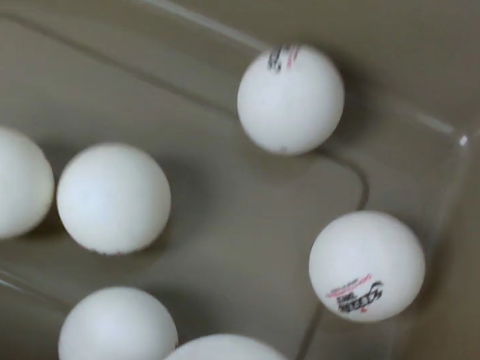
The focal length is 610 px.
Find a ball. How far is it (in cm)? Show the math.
Location: (367, 260)
Opposite edges: (309, 266), (425, 266)
Span in the image = 425 - 309 = 116 px
Actual span ≈ 3.9 cm
Distance = focal length × actual span / span in the image = 610 × 3.9 / 116 = 20.5 cm
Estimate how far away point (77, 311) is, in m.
0.202
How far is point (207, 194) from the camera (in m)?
0.243
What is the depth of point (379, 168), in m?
0.252
